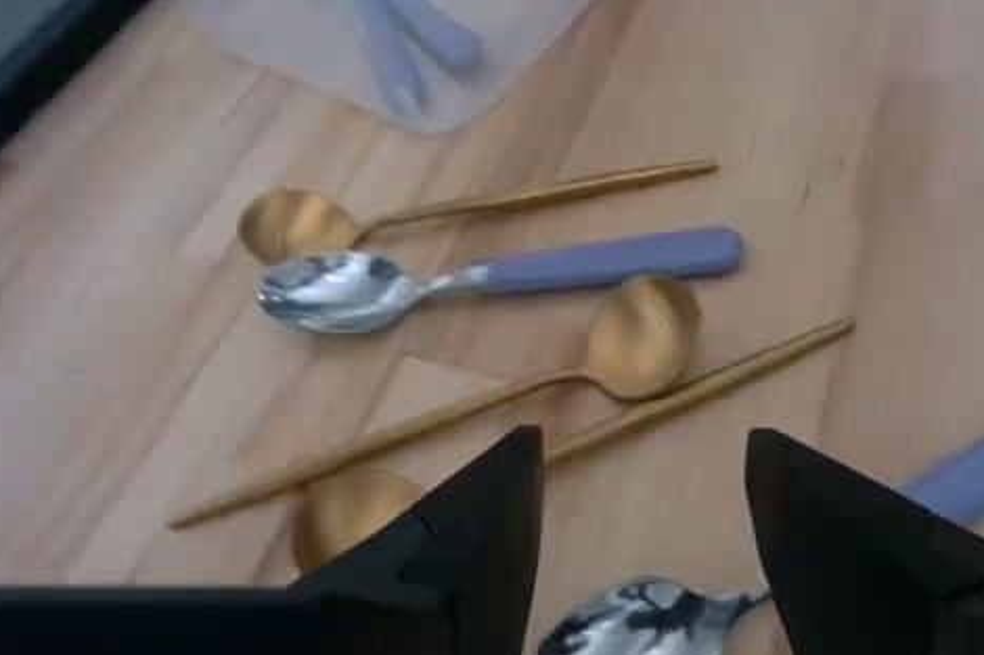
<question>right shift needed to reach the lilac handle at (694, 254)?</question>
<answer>yes</answer>
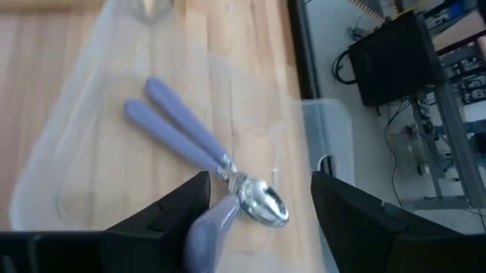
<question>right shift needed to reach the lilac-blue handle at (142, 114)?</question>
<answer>no</answer>
